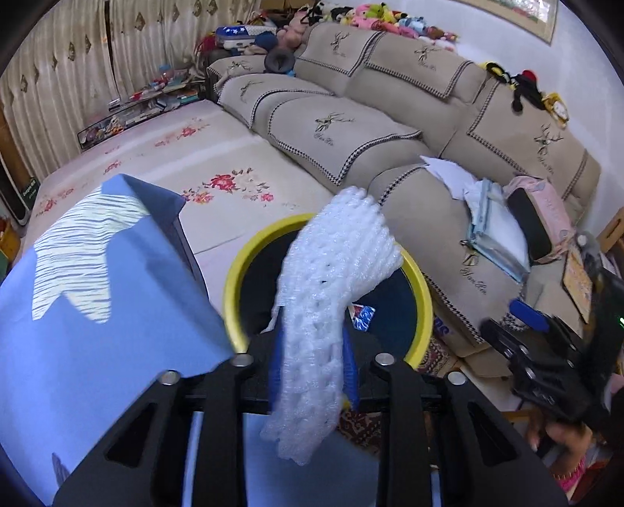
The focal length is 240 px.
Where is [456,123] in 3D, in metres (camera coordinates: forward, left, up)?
(0.898, -0.724, 0.669)

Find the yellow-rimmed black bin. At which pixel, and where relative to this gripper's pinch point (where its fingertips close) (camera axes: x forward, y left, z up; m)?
(234, 281), offset (0.107, 0.078, 0.010)

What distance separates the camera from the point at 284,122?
1.021 meters

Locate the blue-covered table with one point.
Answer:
[98,312]

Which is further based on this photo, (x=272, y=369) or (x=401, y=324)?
(x=401, y=324)

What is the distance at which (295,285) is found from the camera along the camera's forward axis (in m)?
0.128

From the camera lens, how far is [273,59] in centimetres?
136.2

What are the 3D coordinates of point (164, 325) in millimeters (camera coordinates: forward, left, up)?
(158, 114, -53)

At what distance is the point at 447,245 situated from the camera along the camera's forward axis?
65.3 cm

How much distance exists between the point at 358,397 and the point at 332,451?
0.116 meters

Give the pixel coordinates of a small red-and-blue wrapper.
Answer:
(365, 316)

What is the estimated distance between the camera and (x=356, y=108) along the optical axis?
41.64 inches

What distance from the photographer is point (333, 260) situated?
13.8 cm

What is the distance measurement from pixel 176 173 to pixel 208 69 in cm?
115.6

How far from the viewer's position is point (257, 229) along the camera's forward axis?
0.888m

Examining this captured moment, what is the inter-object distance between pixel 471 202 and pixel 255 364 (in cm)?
82.1

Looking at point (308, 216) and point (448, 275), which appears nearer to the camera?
point (308, 216)

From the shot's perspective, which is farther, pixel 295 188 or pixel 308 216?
pixel 295 188

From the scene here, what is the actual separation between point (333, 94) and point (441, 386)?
169.1cm

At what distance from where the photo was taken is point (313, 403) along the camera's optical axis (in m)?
0.100
